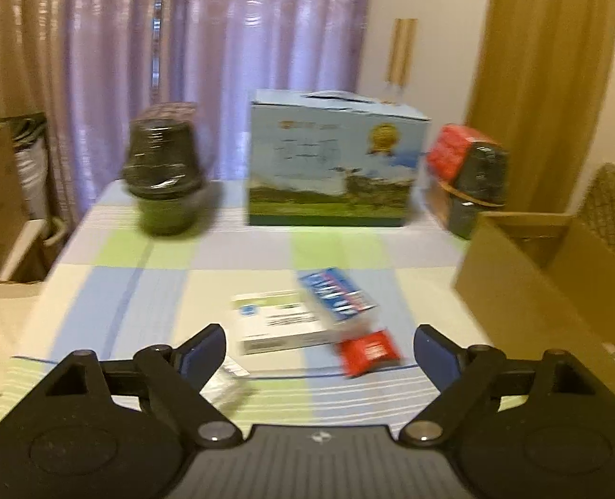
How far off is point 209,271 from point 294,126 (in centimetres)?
23.5

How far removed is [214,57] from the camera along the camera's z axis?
1235 millimetres

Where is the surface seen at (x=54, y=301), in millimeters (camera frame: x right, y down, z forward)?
(-331, 69, 373)

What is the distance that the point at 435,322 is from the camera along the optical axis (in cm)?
43.3

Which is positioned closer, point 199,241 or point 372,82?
point 199,241

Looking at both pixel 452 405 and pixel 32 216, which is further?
pixel 32 216

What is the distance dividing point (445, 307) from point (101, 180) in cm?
150.2

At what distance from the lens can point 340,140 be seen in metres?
0.505

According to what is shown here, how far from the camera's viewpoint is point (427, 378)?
1.175ft

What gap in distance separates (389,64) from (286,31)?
483 millimetres

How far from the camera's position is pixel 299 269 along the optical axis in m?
0.496

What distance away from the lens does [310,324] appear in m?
0.379

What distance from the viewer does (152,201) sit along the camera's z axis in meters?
0.459

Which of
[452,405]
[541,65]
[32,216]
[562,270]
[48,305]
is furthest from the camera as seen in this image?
[32,216]

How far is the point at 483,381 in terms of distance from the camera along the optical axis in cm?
7.7

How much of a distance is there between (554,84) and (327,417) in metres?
0.908

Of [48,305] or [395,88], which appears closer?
[48,305]

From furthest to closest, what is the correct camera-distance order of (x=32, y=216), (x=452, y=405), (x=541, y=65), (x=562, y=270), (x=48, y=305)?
(x=32, y=216)
(x=541, y=65)
(x=562, y=270)
(x=48, y=305)
(x=452, y=405)

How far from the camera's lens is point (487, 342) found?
0.404m

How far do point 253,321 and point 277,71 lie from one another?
1215mm

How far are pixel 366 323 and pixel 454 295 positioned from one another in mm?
186

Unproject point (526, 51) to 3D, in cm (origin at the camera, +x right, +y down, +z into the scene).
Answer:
(50.3, -46.0, 60.8)

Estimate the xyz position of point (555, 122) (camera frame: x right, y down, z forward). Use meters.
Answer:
(0.658, -0.338, 0.730)
